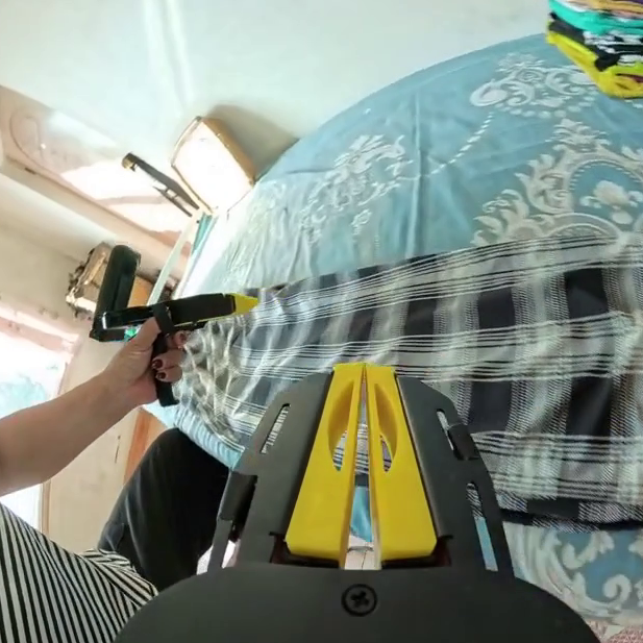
Prompt: What's the range from the camera to point <558, 299>? [centimeters] Answer in a sentence.
Response: The depth of point <558, 299> is 18.1 cm.

Prompt: What's the range from the camera to point <372, 172>? [centimeters] Answer in a sentence.
Response: The depth of point <372, 172> is 50.0 cm.

Prompt: What's the range from the camera to point <220, 220>? [centimeters] Answer in a sentence.
Response: The depth of point <220, 220> is 122.2 cm.

Prompt: What's the range from the camera to point <607, 343>? [centimeters] Answer in a sentence.
Response: The depth of point <607, 343> is 14.2 cm.

Prompt: What's the range from the camera to point <164, 480>? [centimeters] Answer in a sentence.
Response: The depth of point <164, 480> is 46.4 cm.

Prompt: What's the range from the camera to point <255, 369>? [centimeters] Answer in a sentence.
Response: The depth of point <255, 369> is 43.7 cm.

